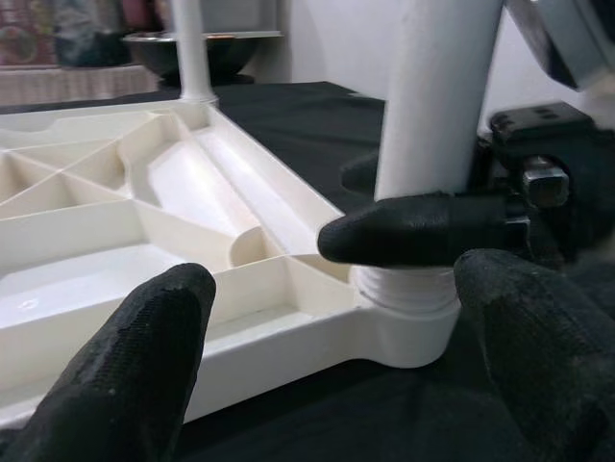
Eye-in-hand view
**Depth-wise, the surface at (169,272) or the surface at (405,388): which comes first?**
The surface at (169,272)

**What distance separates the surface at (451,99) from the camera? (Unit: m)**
Roughly 0.141m

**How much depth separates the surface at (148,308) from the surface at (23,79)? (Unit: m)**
Roughly 1.014m

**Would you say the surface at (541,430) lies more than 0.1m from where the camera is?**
No

